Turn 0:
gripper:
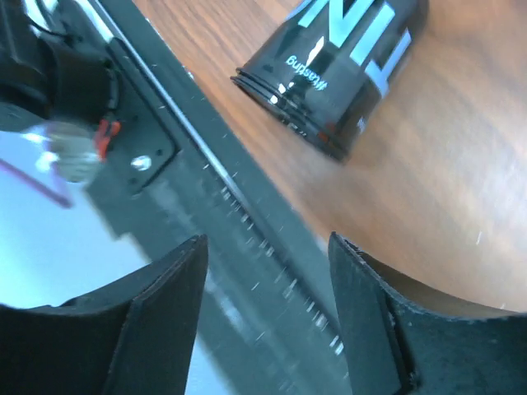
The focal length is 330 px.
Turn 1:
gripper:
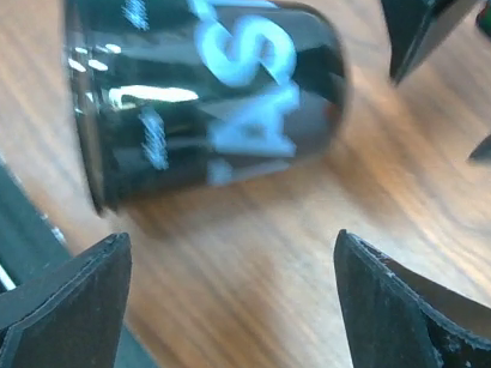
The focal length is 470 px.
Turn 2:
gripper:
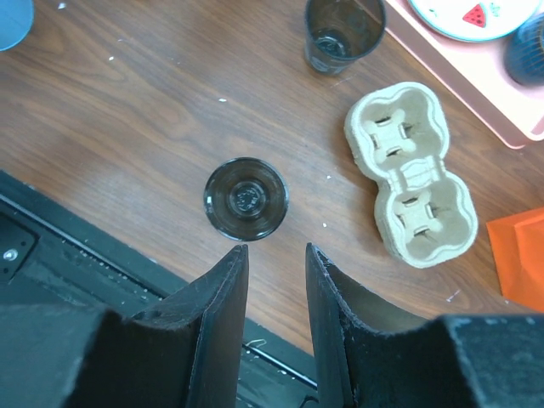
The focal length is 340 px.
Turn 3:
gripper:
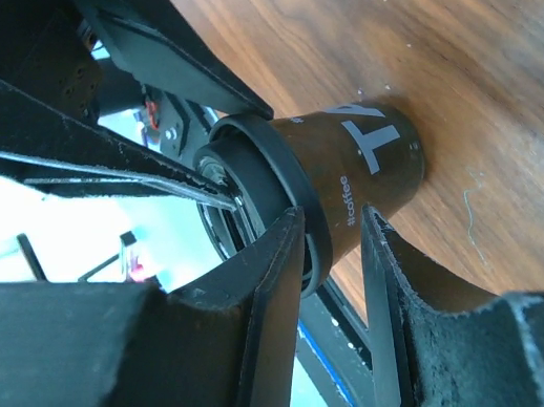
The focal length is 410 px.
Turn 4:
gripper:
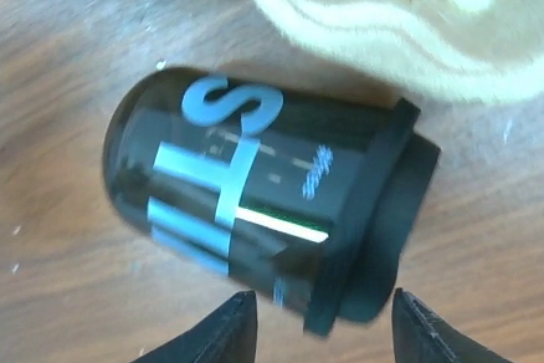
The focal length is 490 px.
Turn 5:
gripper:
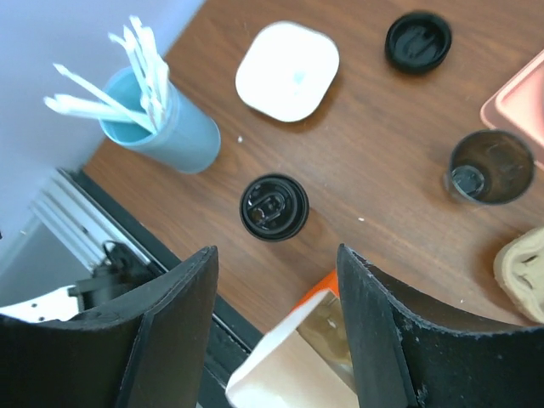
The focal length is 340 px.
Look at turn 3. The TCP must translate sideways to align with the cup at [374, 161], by 1.9cm right.
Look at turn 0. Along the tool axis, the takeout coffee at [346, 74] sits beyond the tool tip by 7.5cm.
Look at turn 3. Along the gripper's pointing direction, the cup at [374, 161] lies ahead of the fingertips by 3.8cm.
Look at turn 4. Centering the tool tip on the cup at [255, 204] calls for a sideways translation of 2.0cm left.
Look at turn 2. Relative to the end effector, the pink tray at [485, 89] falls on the right.
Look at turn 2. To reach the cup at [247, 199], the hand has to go left.
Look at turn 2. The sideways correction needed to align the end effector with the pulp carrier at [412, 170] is 15.6cm right.
